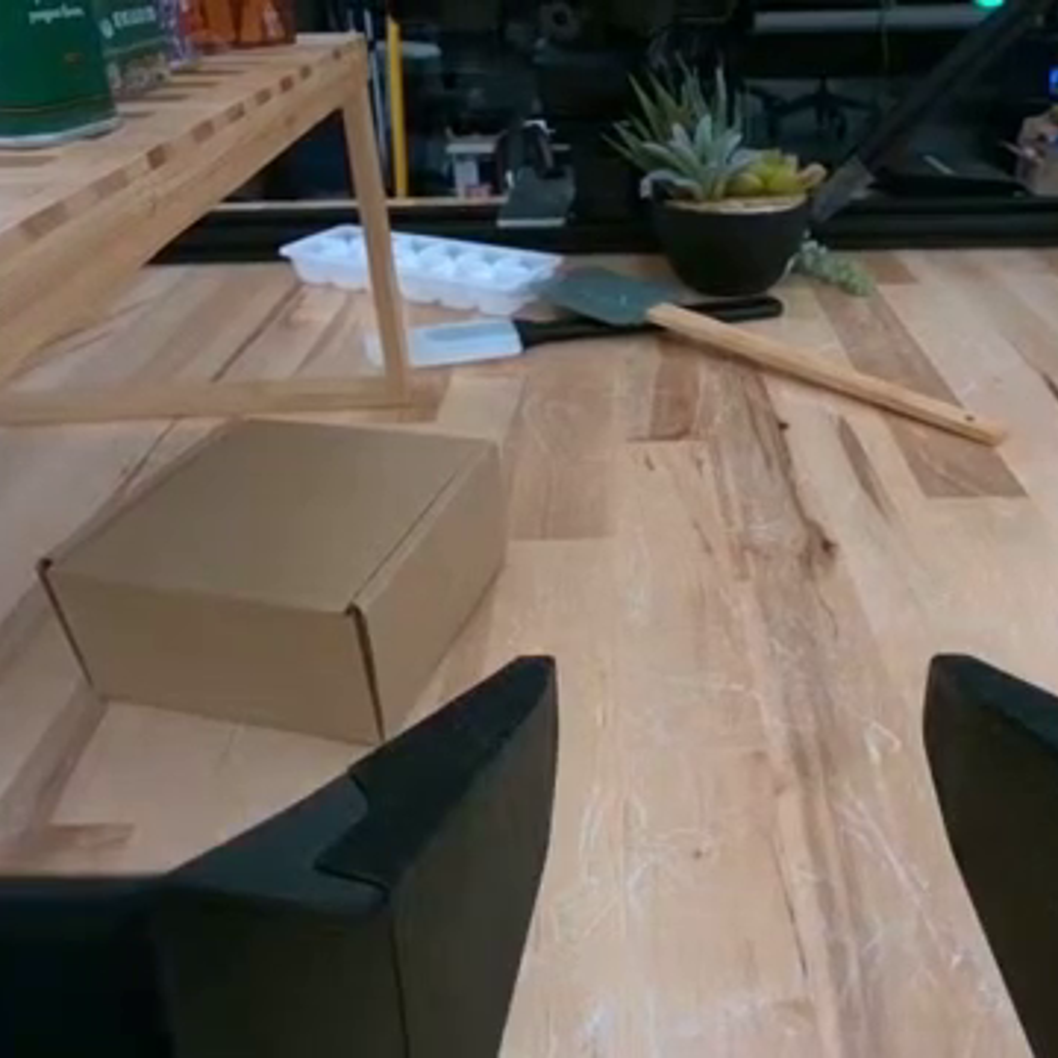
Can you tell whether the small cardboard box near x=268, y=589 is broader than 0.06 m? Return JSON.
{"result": true}
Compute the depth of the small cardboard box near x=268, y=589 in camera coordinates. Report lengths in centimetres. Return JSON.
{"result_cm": 28.1}
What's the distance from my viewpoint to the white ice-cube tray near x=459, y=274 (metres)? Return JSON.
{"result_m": 0.640}
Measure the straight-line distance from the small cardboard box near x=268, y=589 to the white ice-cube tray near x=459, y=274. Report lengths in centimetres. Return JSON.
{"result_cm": 40.8}
